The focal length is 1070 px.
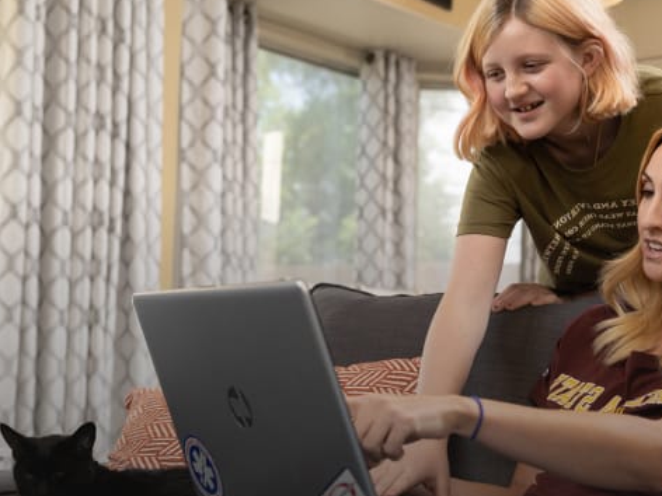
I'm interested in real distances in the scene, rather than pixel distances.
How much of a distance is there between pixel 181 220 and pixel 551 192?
2.61m

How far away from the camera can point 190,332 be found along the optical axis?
1179 mm

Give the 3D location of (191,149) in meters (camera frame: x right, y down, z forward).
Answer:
(-0.56, -0.40, 4.32)

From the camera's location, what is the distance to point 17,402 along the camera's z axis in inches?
142

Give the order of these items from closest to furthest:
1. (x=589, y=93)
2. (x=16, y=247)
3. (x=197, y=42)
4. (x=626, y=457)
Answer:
1. (x=626, y=457)
2. (x=589, y=93)
3. (x=16, y=247)
4. (x=197, y=42)

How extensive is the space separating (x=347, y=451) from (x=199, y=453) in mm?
361

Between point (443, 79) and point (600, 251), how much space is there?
4448mm

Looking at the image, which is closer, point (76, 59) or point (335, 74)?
point (76, 59)

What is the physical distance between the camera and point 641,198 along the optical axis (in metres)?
1.49

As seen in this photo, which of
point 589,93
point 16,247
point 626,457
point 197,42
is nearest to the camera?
point 626,457

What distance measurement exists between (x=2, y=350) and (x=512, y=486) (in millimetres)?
2366

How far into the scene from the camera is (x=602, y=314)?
63.7 inches

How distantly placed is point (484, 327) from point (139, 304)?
0.62m

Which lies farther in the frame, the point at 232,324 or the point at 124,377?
the point at 124,377

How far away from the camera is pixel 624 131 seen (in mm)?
1789

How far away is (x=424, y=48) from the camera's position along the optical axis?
584 cm

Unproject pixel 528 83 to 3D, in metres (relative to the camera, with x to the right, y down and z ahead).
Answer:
(0.32, -0.26, 1.70)

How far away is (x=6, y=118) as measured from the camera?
355cm

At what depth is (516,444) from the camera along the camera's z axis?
105cm

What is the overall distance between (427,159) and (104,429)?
121 inches

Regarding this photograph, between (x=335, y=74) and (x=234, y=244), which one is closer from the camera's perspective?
(x=234, y=244)

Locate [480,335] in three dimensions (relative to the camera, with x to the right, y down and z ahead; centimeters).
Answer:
(24, 14, 168)

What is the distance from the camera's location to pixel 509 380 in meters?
1.82
